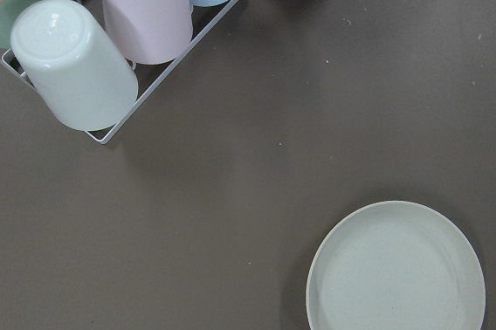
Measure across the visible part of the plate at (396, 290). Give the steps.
True size ≈ 20.4 cm
Edges: (306, 295), (485, 295)
Size in the image = 485 - 306 = 179 px
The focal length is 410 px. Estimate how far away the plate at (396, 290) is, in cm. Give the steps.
Depth = focal length × true size / size in the image = 410 × 20.4 / 179 = 46.7 cm
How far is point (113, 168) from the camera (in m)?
0.43
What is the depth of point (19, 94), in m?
0.42
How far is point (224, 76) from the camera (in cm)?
45.1
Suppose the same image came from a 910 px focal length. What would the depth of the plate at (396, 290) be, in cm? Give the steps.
Depth = focal length × true size / size in the image = 910 × 20.4 / 179 = 103.7 cm
